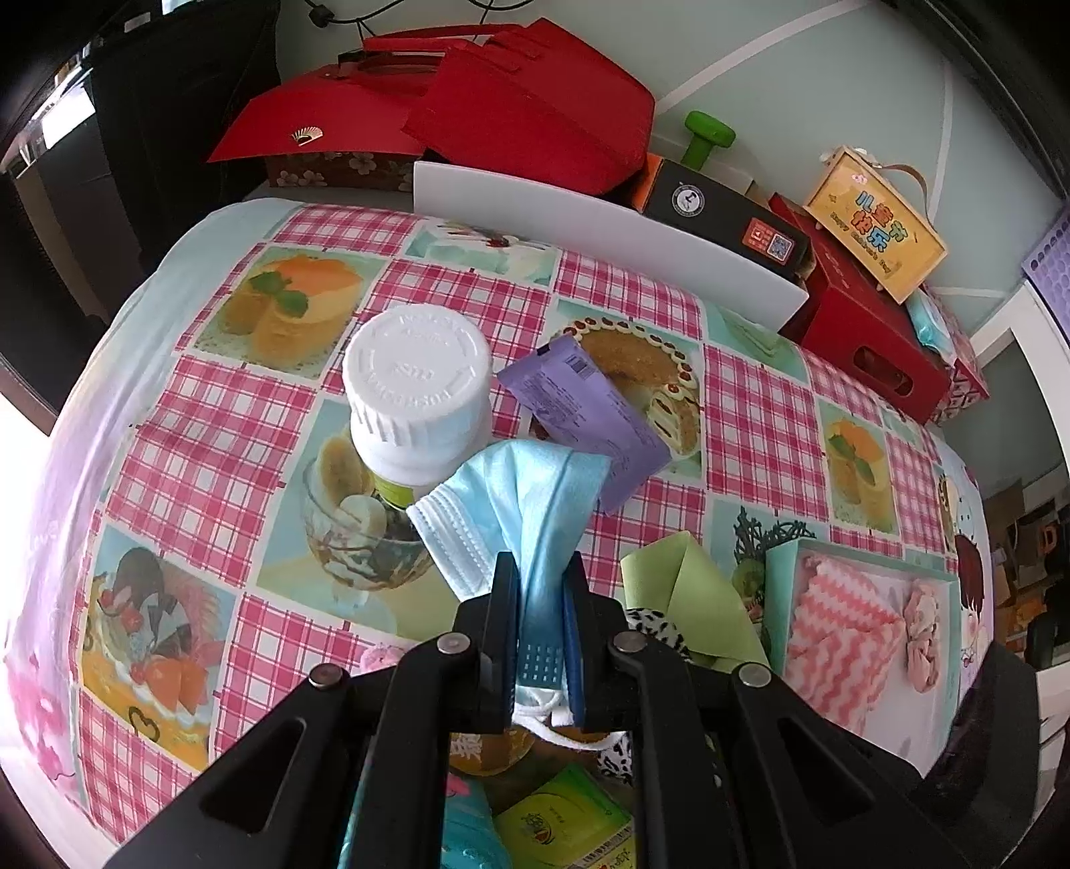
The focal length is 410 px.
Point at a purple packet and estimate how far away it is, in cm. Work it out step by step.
Position in the image: (559, 382)
Opposite edges: (535, 353), (639, 485)
Size in the image = sqrt((639 - 535)**2 + (485 - 353)**2) = 168 px
Physical size ~ 10.0 cm
Distance from the camera = focal length * physical size / size in the image = 410 * 10.0 / 168 = 24.4 cm
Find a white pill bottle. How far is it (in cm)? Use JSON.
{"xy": [418, 363], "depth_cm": 12.6}
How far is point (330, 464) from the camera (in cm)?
20.7
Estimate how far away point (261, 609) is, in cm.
16.8
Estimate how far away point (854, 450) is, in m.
0.293
